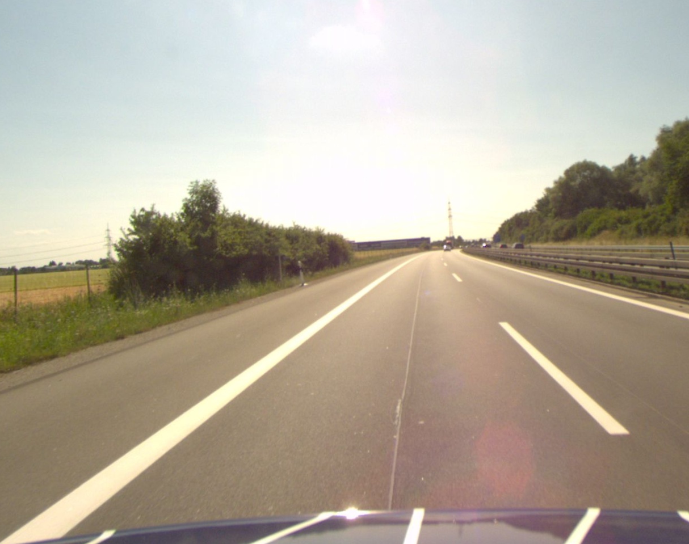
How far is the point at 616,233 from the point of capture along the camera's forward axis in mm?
67264

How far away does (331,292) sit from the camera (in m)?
19.5

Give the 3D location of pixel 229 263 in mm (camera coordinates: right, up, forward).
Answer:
(-4793, 413, 23475)

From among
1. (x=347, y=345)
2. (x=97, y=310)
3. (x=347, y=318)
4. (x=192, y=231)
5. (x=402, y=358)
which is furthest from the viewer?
(x=192, y=231)

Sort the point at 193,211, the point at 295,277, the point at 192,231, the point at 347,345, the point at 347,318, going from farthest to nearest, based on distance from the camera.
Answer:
1. the point at 295,277
2. the point at 193,211
3. the point at 192,231
4. the point at 347,318
5. the point at 347,345

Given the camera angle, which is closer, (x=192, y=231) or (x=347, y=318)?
(x=347, y=318)

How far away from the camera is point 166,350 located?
959 cm

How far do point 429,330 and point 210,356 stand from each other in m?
3.93

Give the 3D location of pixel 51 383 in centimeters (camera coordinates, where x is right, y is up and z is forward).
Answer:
(-388, -149, 774)

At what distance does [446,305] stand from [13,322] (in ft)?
32.6

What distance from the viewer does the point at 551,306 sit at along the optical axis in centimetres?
1301

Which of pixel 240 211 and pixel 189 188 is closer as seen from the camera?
pixel 189 188

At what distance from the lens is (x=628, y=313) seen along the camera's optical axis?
1099 centimetres

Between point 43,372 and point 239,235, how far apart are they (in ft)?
50.1

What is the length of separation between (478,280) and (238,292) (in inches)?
419

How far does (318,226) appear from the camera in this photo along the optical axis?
45.8 meters

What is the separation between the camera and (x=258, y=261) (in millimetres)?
26445

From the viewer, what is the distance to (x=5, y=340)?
9.86m

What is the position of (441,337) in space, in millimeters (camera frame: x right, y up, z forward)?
(1775, -1162, 9094)

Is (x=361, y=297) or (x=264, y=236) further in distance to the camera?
(x=264, y=236)

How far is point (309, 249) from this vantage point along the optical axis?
1333 inches

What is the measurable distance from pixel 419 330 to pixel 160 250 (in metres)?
11.6

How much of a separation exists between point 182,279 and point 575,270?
15271 mm
